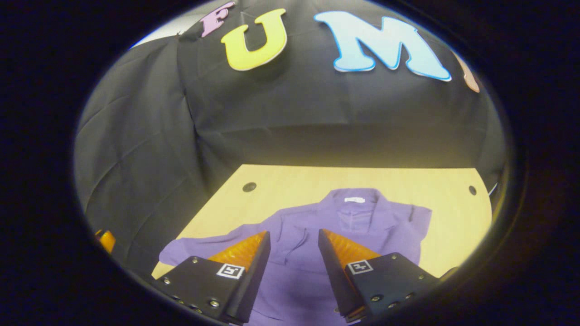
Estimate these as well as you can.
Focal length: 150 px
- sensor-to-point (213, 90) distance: 52 centimeters
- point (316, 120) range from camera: 45 centimeters
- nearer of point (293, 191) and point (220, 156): Point (293, 191)
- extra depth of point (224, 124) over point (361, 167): 13 centimeters
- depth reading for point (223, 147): 73 centimeters
